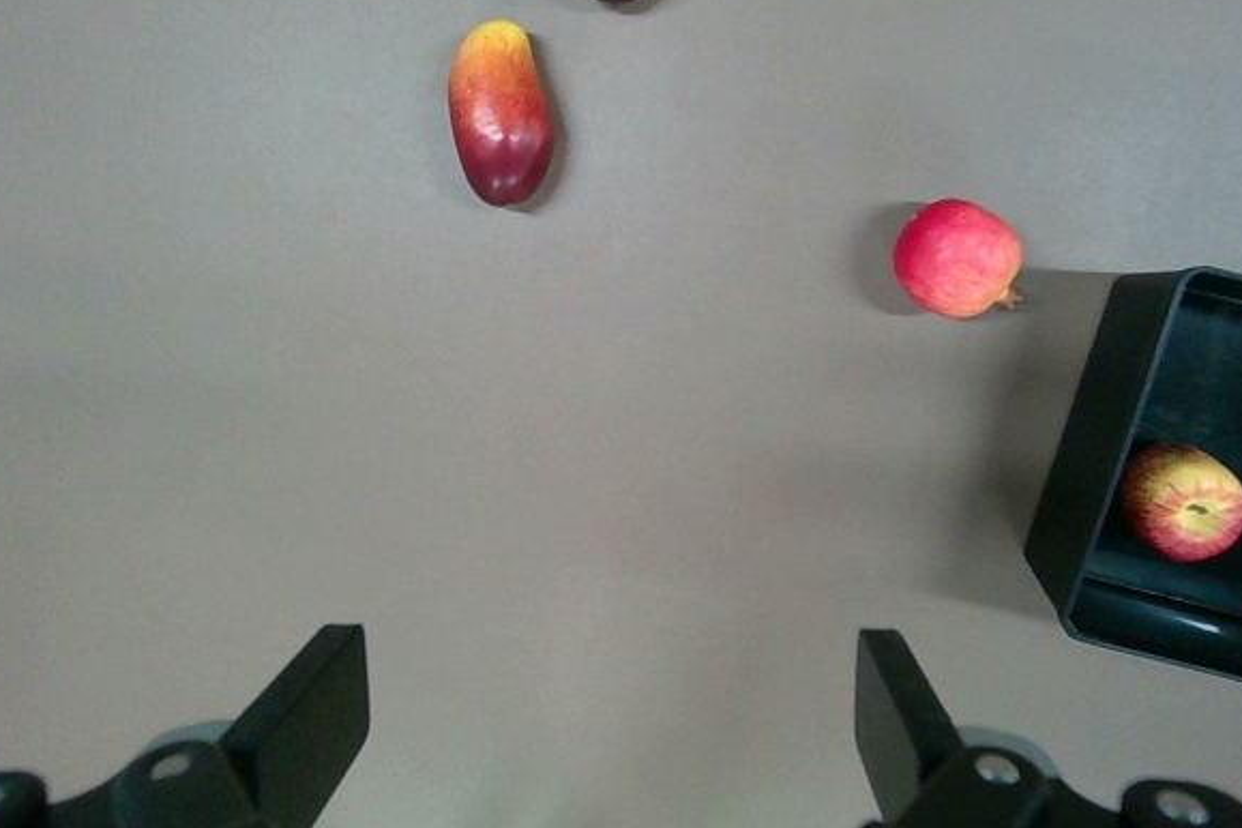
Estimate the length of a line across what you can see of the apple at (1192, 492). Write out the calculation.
Actual size ≈ 6.8 cm
Opposite edges: (1145, 540), (1221, 464)
Size in pixels = √((1221 − 1145)² + (540 − 464)²) = 107 px
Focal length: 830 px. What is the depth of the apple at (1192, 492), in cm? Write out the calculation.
Distance from the camera = focal length × actual size ÷ size in pixels = 830 × 6.8 ÷ 107 = 52.7 cm
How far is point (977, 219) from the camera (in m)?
0.520
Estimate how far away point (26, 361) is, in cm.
65.4
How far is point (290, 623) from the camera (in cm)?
67.6
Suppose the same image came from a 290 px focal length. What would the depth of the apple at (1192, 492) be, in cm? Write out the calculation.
Distance from the camera = focal length × actual size ÷ size in pixels = 290 × 6.8 ÷ 107 = 18.4 cm
